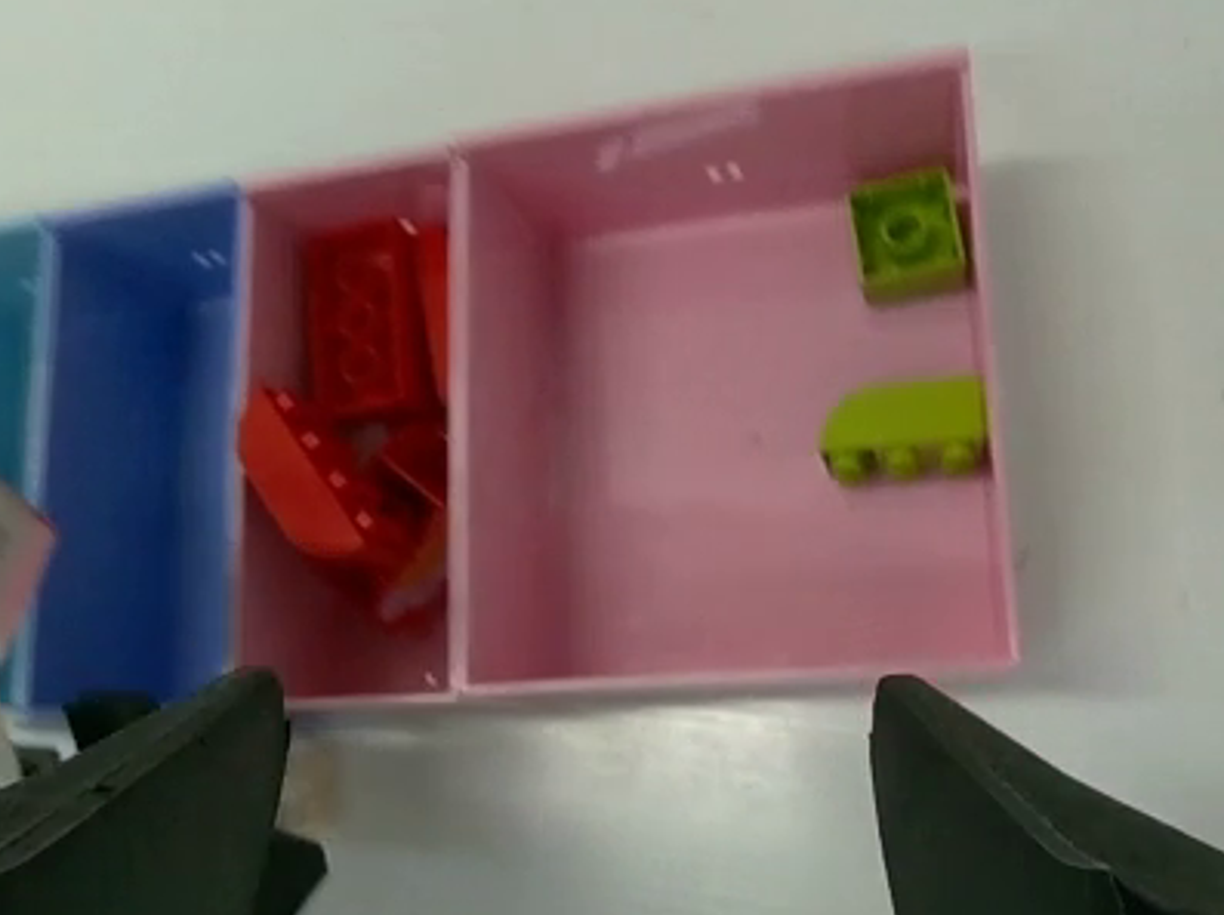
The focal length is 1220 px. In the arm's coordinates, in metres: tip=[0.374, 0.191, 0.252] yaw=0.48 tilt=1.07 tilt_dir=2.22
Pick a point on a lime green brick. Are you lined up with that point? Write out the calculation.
Lime green brick: at (904, 217)
Where the gripper would land, going straight down: (830, 738)
Error right in the picture ~ 0.031 m
Error up in the picture ~ 0.156 m
Picture right, in the arm's axes = (cos(yaw), sin(yaw)) = (cos(0.48), sin(0.48)) = (0.887, 0.462)
Picture up, in the arm's axes = (-sin(yaw), cos(yaw)) = (-0.462, 0.887)
Move = error right * picture right + error up * picture up = 0.031 * (0.887, 0.462) + 0.156 * (-0.462, 0.887) = (-0.045, 0.153) m
New position = tip + move = (0.374, 0.191) + (-0.045, 0.153) = (0.329, 0.344) m
Length of the move = sqrt((-0.045)**2 + 0.153**2) = 0.159 m
Lined up (within 0.02 m)? 0.159 >= 0.02, so no
